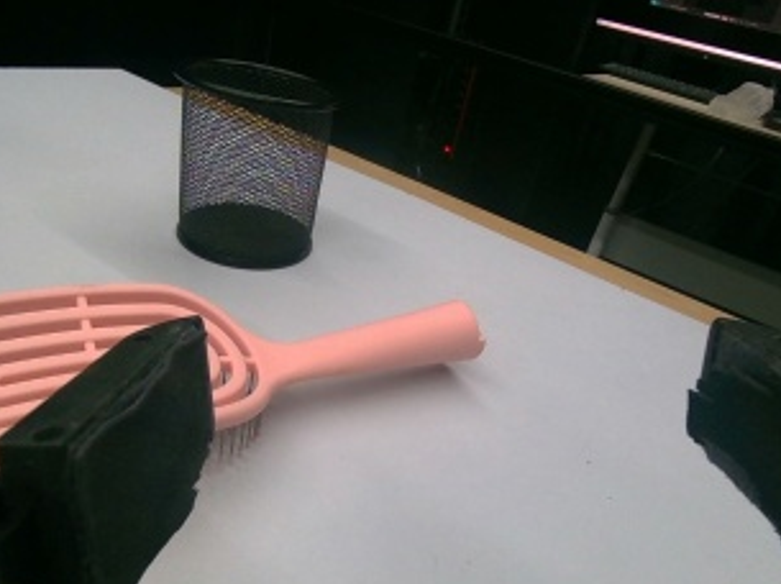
Counting pixel columns from the left edge, does the cup come after the middle column?
=> No
In the camera's view, which way would the pink handle need to slide to line up with the cup: left or right?
=> Left
